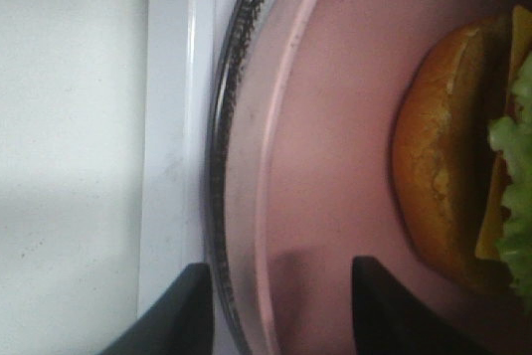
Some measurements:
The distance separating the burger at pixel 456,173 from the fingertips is 7.5 centimeters.
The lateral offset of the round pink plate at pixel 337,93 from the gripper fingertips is 2.0 centimeters right.
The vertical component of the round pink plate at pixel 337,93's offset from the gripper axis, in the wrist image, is 3.7 centimeters up.
